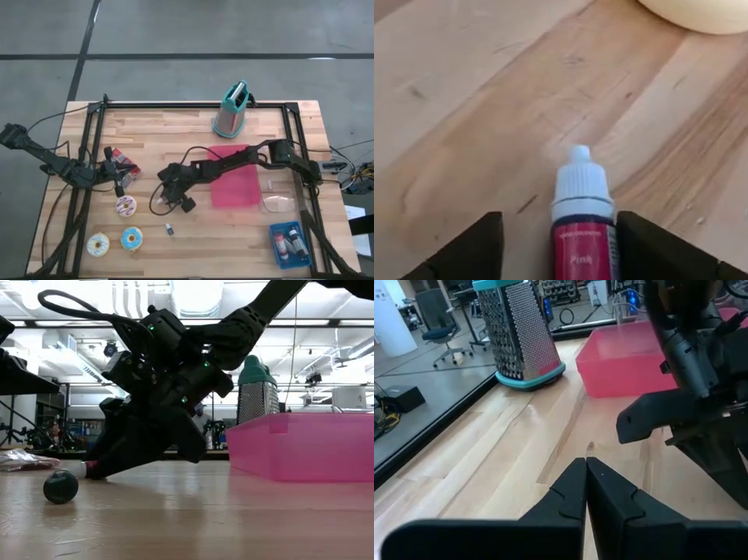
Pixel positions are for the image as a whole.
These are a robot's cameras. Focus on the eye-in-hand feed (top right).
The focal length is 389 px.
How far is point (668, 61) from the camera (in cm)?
15.7
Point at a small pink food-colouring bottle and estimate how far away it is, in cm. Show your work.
Position in the image: (585, 258)
Edges: (550, 234), (616, 231)
Span in the image = √((616 - 550)² + (234 - 231)²) = 66 px
Actual span ≈ 1.8 cm
Distance from the camera = focal length · actual span / span in the image = 389 · 1.8 / 66 = 10.6 cm
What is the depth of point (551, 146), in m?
0.127
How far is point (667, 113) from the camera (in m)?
0.145
